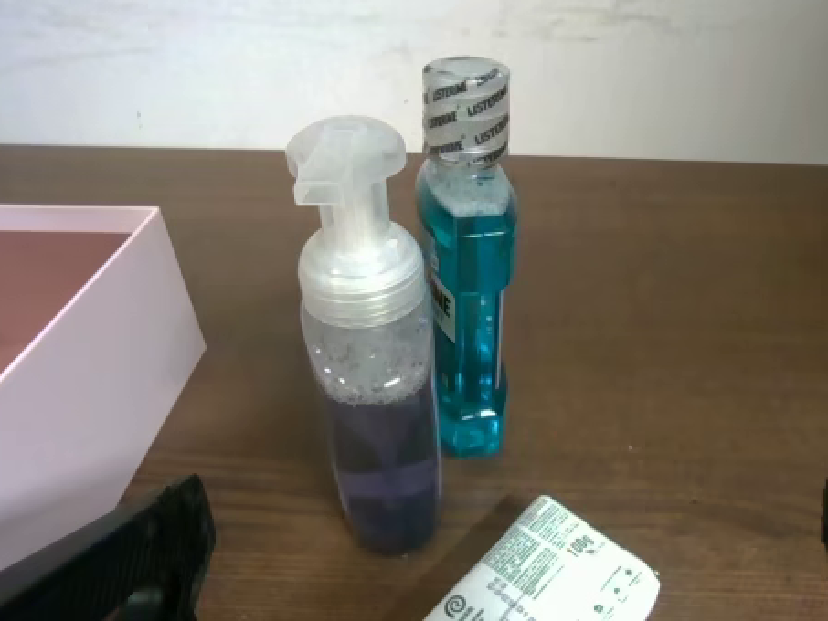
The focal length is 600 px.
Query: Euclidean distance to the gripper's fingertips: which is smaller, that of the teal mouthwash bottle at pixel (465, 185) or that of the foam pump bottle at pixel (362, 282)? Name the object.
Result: The foam pump bottle
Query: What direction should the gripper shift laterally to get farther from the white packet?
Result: Left
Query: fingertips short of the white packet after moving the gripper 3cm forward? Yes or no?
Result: Yes
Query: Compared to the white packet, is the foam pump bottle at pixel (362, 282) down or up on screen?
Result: Up
